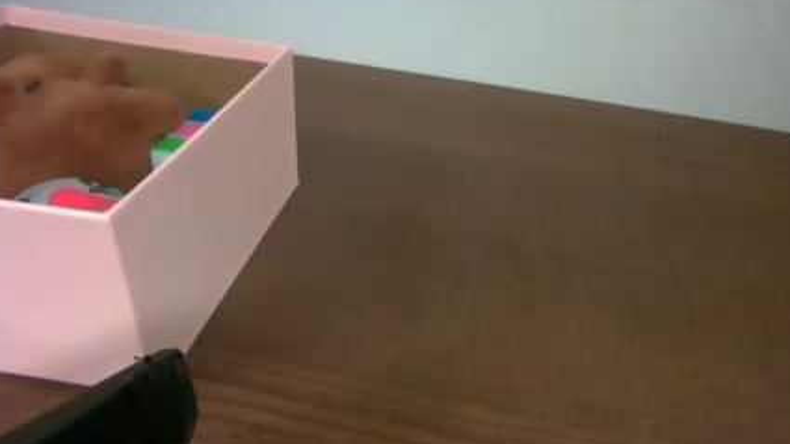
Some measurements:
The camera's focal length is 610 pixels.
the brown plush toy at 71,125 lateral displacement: 0.228 meters left.
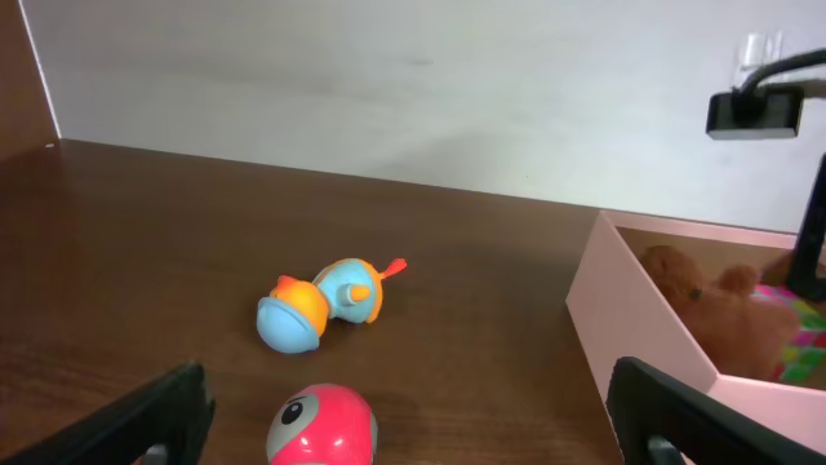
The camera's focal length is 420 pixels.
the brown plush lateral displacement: 0.241 meters right.
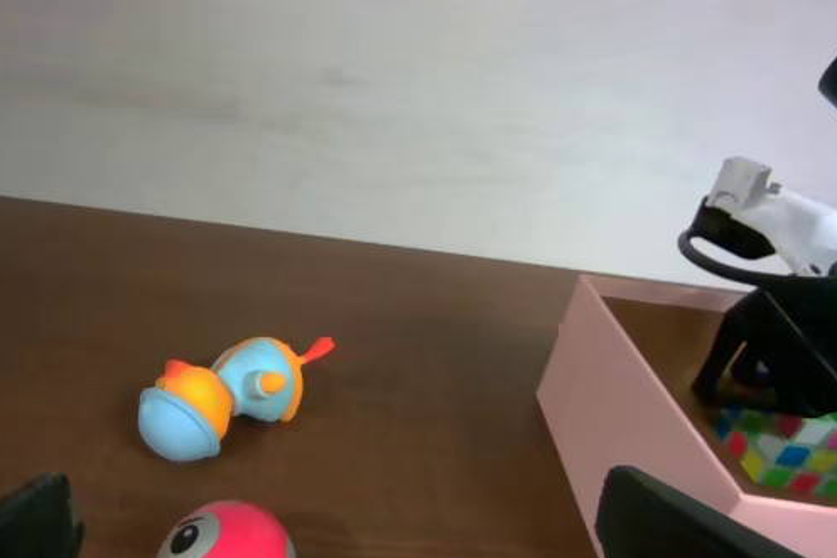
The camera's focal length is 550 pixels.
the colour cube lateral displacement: 0.255 meters right.
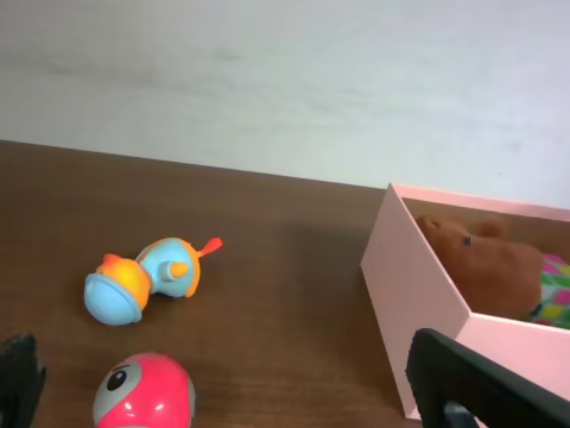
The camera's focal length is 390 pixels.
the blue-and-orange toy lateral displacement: 0.055 meters left.
